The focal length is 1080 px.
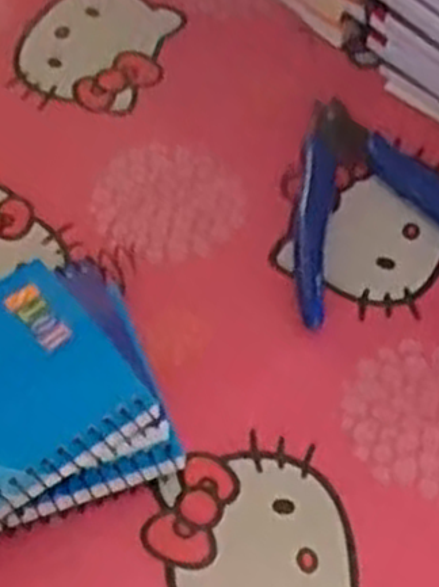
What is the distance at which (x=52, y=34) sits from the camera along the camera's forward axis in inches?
20.98

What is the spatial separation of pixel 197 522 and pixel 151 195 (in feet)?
0.50

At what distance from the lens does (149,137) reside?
0.49 metres

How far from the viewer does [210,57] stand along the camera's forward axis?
521 millimetres

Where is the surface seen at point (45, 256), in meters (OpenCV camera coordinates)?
(-0.072, -0.015, 0.448)

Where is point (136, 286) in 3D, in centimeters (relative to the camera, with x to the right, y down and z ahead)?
(-3.3, -0.2, 43.1)

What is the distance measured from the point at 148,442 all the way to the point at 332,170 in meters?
0.15

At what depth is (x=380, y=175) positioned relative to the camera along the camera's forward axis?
468 millimetres

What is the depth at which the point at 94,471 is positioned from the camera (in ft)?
1.21

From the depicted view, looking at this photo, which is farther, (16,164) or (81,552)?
(16,164)

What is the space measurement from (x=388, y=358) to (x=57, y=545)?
0.14 m

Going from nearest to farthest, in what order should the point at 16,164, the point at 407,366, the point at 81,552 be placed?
1. the point at 81,552
2. the point at 407,366
3. the point at 16,164

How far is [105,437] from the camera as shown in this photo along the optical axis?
1.216ft

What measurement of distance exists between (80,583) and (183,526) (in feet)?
0.13

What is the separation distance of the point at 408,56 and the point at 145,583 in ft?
0.88

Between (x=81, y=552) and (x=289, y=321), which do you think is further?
(x=289, y=321)

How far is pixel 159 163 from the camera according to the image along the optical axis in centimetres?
47.8

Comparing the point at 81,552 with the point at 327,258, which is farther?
the point at 327,258

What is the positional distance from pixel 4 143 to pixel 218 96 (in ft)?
0.32

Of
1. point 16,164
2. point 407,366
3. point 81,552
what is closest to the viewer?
point 81,552

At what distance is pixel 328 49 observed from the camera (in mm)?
526

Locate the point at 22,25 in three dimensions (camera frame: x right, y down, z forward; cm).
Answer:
(-9.5, -12.9, 53.5)

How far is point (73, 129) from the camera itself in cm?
49.5
